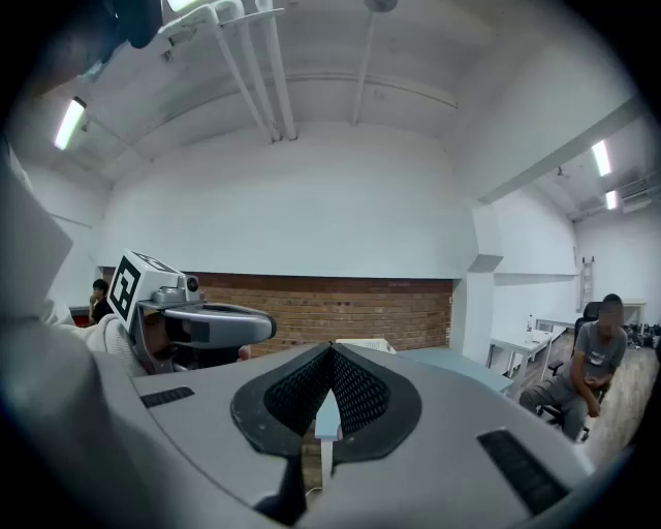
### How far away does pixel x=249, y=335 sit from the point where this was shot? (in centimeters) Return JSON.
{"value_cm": 12.9}

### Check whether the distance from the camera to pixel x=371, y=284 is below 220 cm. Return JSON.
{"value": true}

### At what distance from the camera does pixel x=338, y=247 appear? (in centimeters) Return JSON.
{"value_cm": 119.9}

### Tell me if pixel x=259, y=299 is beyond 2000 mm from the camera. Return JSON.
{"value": false}

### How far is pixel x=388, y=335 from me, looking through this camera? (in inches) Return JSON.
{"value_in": 50.3}

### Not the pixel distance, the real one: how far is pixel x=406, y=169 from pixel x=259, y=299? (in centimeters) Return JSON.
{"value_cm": 182.8}

